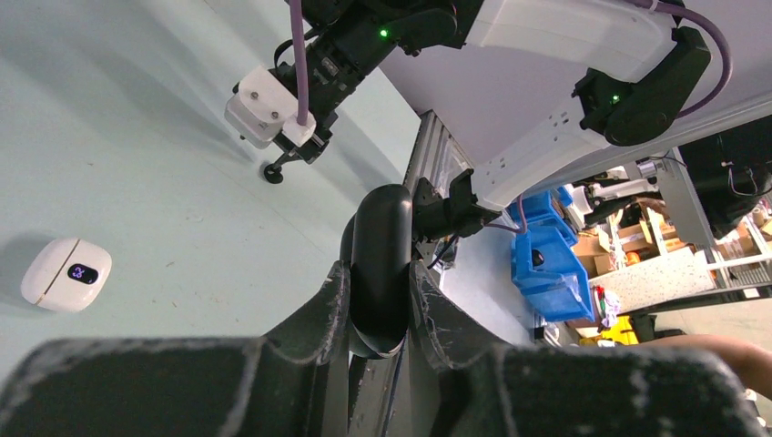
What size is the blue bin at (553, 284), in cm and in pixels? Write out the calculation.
Actual size ≈ 24.0 cm
Edges: (521, 234), (576, 318)
Size in pixels = √((576 - 521)² + (318 - 234)²) = 100 px
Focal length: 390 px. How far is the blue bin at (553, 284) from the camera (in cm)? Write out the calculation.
Depth = focal length × actual size / size in pixels = 390 × 24.0 / 100 = 93.6 cm
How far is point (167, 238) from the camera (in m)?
0.366
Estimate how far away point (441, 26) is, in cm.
31.3
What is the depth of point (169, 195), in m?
0.380
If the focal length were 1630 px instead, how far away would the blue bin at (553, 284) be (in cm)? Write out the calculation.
Depth = focal length × actual size / size in pixels = 1630 × 24.0 / 100 = 391.2 cm
